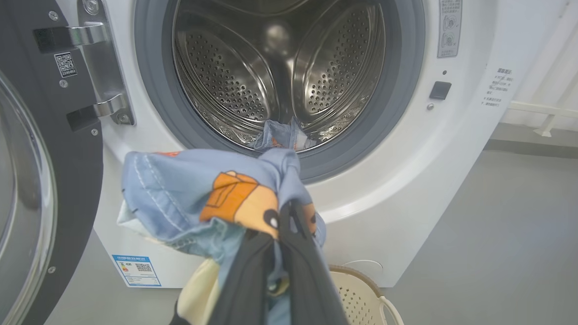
depth reading for point (475,9): 9.4 in
distance from camera to point (68,315): 16.9 in
point (484,69) depth from viewpoint: 10.5 in
